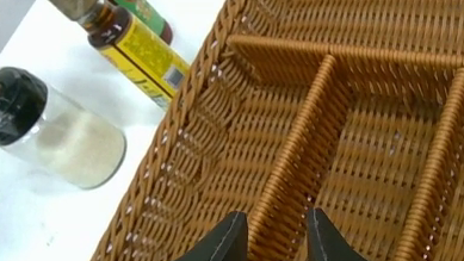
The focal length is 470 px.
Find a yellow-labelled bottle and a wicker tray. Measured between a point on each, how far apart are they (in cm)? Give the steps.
Yellow-labelled bottle: pixel (118, 35), depth ≈ 33.0 cm
Wicker tray: pixel (437, 70), depth ≈ 26.9 cm
Gap in the image plane ≈ 20.9 cm
Depth gap = 33.0 − 26.9 = 6.1 cm
Straight-line distance = √(gap in the image plane² + depth gap²) = √(20.9² + 6.1²) = 21.8 cm
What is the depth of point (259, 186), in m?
0.34
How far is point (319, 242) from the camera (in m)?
0.11
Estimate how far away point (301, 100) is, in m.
0.36
